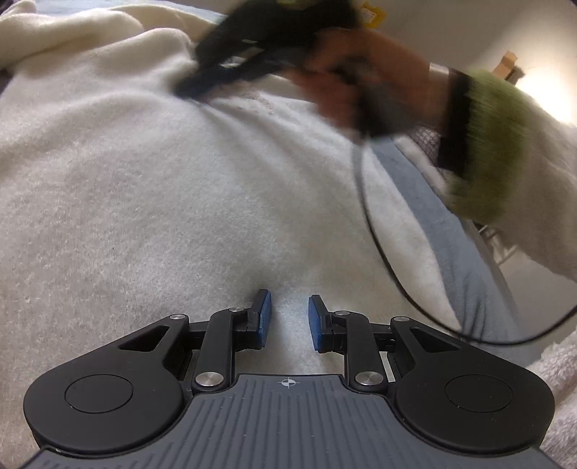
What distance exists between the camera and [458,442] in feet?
0.114

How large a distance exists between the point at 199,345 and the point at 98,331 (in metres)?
0.050

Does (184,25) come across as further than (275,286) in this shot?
Yes

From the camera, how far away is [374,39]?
0.132 m

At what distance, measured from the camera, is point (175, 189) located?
0.514ft

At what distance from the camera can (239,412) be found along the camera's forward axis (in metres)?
0.050

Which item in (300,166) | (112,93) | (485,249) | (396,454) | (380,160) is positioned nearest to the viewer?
(396,454)

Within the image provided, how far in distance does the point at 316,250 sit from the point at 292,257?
24 mm

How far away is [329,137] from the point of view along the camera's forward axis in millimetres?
318

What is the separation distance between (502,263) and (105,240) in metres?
1.811

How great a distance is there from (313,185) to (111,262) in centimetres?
17.8

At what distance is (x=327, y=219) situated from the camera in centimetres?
22.4

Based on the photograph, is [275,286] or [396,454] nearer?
[396,454]

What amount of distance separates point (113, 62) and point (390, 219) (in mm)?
339

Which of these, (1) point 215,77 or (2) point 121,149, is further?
(1) point 215,77

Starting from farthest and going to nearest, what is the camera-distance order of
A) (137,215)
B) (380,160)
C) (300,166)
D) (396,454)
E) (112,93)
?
(380,160) → (300,166) → (112,93) → (137,215) → (396,454)

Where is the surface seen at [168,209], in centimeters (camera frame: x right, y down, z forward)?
(-7.1, -1.8, 14.7)

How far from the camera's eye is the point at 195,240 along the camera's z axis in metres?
0.146

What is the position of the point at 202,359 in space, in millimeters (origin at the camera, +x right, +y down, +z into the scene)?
(-25, 35, 70)

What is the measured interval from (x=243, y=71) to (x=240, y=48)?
2.5 cm

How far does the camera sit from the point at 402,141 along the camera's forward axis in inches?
22.73

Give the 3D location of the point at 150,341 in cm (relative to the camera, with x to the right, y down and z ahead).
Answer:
(-4.8, 3.5, 8.0)

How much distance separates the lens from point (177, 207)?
0.151m
